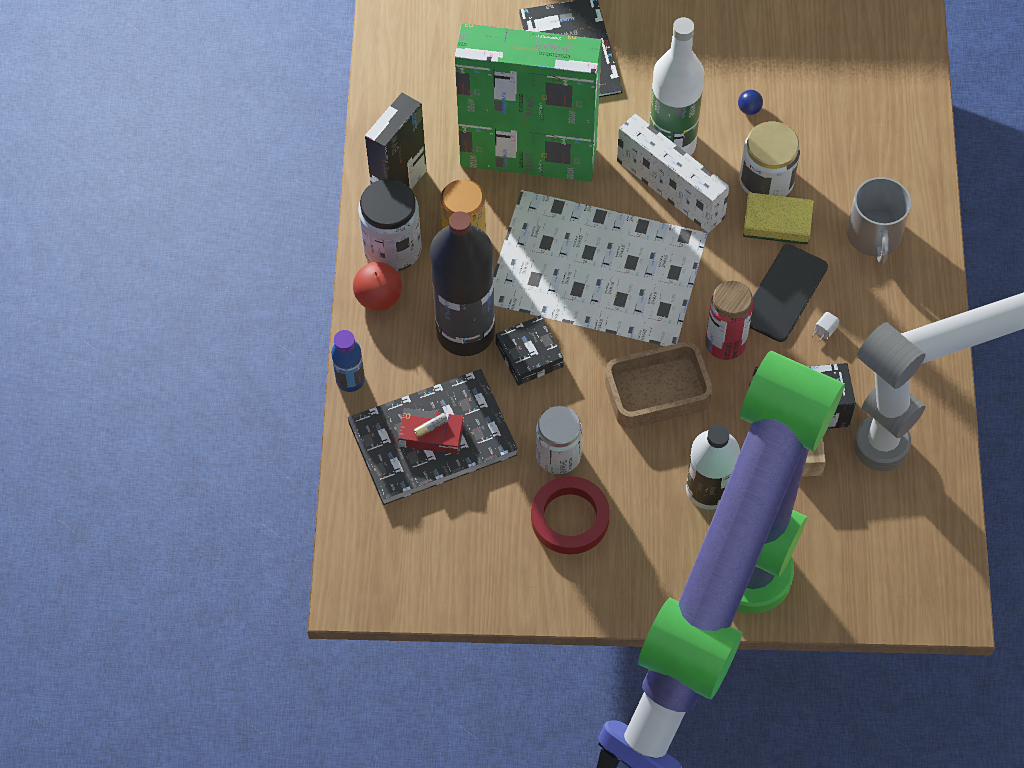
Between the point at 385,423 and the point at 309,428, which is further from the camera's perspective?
the point at 309,428

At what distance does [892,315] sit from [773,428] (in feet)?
2.444

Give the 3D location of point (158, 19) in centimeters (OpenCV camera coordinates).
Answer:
(-71.1, -73.3, 443.3)

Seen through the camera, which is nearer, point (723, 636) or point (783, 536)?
point (723, 636)

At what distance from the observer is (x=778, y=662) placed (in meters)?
3.786

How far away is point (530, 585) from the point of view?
3114mm

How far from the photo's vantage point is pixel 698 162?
3334mm

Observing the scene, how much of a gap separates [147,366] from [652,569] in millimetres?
1315

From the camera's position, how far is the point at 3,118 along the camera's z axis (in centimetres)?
432.4

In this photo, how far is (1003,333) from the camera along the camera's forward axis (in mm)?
2968

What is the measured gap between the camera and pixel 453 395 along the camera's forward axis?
323.4cm

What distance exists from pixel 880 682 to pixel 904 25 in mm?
1109

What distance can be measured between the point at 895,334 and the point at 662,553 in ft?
1.628

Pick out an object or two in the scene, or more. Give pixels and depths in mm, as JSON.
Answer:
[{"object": "battery", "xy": [430, 425], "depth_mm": 3166}]

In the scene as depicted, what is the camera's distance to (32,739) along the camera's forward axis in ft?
12.245

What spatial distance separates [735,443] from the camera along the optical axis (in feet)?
10.069

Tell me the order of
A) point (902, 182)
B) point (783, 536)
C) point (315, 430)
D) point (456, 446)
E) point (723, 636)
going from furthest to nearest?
point (315, 430) > point (902, 182) > point (456, 446) > point (783, 536) > point (723, 636)

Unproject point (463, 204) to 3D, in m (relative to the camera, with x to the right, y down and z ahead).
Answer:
(-0.072, -0.266, 3.267)
